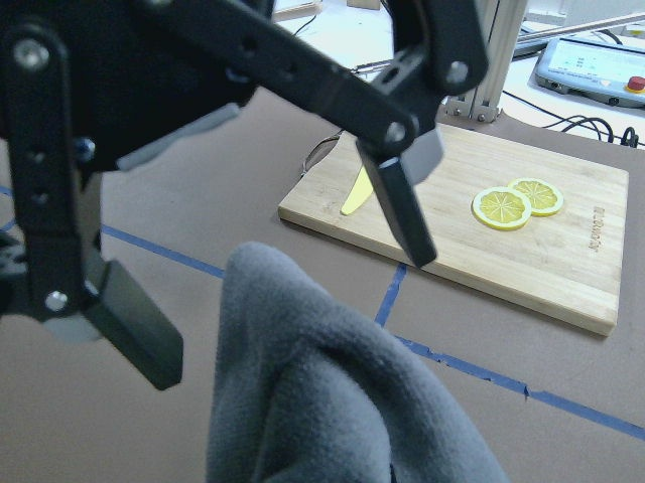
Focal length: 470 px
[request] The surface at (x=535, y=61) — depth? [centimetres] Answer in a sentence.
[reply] The estimated depth of the surface at (x=535, y=61) from the camera is 101.6cm.
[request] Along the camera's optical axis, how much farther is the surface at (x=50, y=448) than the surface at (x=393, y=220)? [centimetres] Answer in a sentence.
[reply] Along the optical axis, the surface at (x=50, y=448) is offset behind the surface at (x=393, y=220) by 17.4cm.
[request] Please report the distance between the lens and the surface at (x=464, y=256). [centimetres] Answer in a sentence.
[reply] The surface at (x=464, y=256) is at a depth of 43.8cm.
